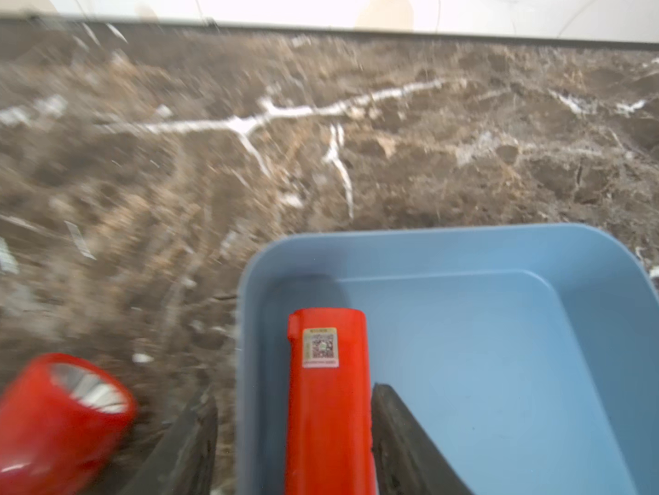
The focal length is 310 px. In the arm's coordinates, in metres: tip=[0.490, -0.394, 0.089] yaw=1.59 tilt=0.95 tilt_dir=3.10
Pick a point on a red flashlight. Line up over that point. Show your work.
Red flashlight: at (64, 415)
Where the gripper would land: (285, 403)
Error right in the picture ≈ -0.080 m
Error up in the picture ≈ -0.003 m
Picture right, in the arm's axes = (cos(yaw), sin(yaw)) = (cos(1.59), sin(1.59)) = (-0.019, 1.000)
Picture up, in the arm's axes = (-sin(yaw), cos(yaw)) = (-1.000, -0.019)
Move = error right * picture right + error up * picture up = -0.080 * (-0.019, 1.000) + (-0.003) * (-1.000, -0.019) = (0.005, -0.080) m
New position = tip + move = (0.490, -0.394) + (0.005, -0.080) = (0.495, -0.474) m
Distance to move = sqrt(0.005^2 + (-0.080)^2) = 0.080 m
Lined up before the move (within 0.02 m)? 0.080 >= 0.02, so no
